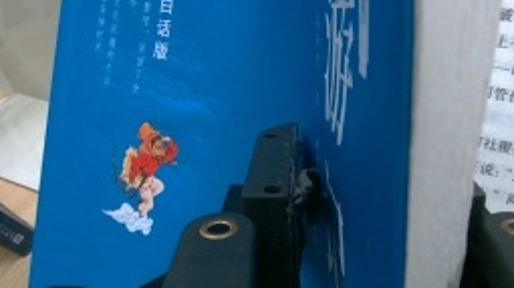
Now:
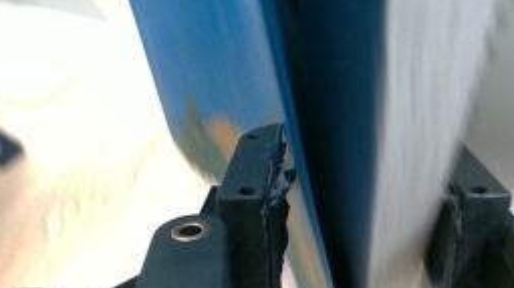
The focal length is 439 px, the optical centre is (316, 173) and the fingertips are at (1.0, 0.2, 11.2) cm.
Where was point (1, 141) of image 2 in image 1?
[24, 231]
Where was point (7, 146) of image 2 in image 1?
[29, 235]
